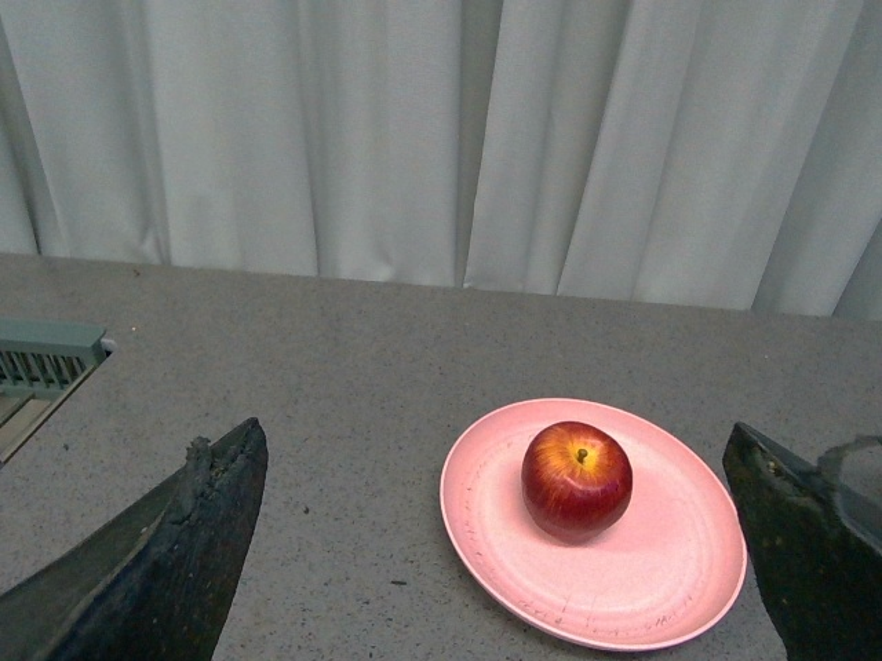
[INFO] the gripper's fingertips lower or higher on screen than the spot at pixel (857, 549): higher
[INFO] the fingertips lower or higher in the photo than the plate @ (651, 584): higher
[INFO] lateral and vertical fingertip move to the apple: 3.3in to the right, 8.1in down
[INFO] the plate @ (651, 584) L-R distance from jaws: 5.4in to the right
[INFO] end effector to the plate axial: 6.6in
